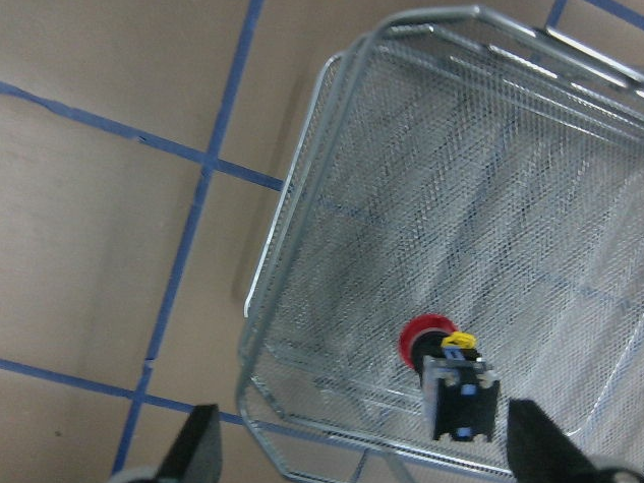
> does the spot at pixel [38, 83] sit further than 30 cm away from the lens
yep
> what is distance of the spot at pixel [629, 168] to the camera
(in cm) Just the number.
42.6
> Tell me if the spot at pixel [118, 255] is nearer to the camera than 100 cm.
yep
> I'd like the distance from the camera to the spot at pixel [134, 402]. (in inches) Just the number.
18.1
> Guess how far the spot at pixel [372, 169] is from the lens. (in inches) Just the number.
15.8
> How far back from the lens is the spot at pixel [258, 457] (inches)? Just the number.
19.3
